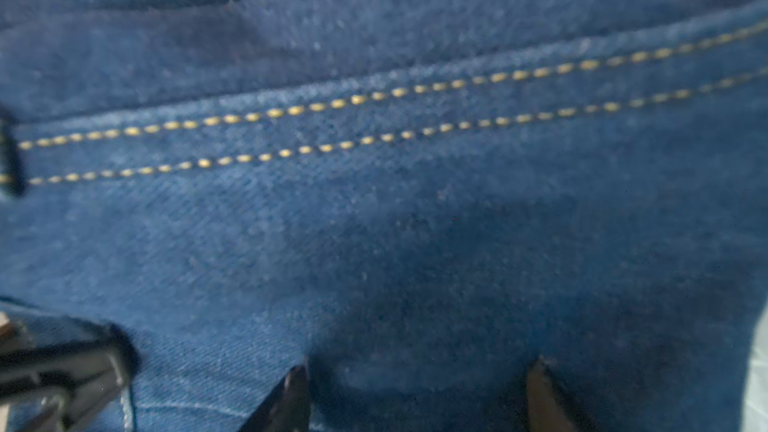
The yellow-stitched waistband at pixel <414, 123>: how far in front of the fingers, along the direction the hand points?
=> 0.012 meters
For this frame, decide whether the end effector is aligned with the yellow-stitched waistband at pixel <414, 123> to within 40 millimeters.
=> no
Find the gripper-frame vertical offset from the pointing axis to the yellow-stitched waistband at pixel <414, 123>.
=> up by 0.065 meters
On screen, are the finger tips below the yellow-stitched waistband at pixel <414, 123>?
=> yes
